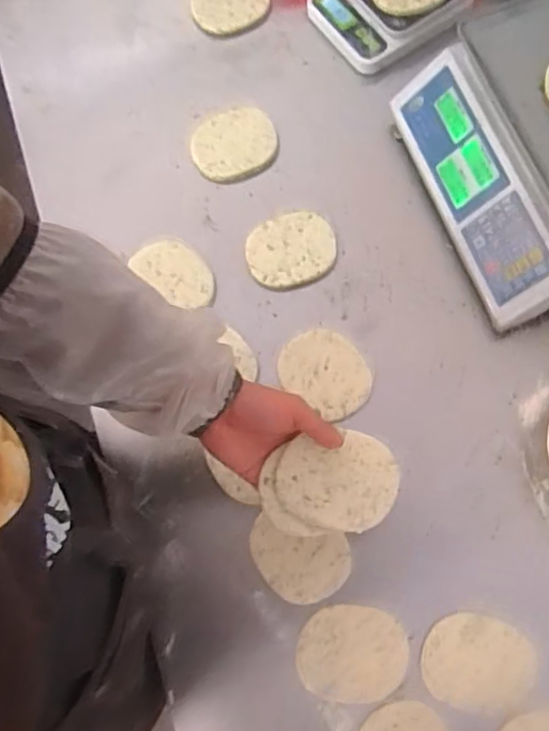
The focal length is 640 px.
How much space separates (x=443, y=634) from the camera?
63.7 centimetres

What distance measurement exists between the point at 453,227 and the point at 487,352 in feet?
0.51

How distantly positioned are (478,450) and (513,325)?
149 mm

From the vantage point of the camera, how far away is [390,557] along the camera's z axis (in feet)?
2.30

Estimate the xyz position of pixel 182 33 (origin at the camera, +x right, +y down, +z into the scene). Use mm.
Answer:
(-127, -471, 958)

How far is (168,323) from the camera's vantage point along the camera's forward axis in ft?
1.71

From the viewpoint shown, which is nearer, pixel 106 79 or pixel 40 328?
pixel 40 328

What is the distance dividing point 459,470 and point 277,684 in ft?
1.13

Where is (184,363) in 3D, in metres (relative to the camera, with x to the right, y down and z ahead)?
(-0.070, 0.000, 0.524)

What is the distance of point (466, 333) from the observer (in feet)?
2.45

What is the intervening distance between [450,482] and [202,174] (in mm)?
504

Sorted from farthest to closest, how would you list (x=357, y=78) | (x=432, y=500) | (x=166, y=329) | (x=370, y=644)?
(x=357, y=78) → (x=432, y=500) → (x=370, y=644) → (x=166, y=329)

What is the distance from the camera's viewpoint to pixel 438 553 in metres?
0.69

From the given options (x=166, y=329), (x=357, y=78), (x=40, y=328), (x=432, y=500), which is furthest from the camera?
(x=357, y=78)

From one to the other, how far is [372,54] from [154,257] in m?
0.41

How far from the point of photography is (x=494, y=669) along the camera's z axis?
2.025 ft

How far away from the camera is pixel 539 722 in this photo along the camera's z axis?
58.5 cm

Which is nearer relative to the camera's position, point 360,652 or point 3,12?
point 360,652

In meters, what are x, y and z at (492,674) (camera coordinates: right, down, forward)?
(0.223, 0.317, 0.615)

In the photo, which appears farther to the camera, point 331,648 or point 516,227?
point 516,227

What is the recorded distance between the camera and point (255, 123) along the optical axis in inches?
34.30

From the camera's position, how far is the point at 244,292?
0.80 meters

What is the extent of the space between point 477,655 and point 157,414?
16.01 inches
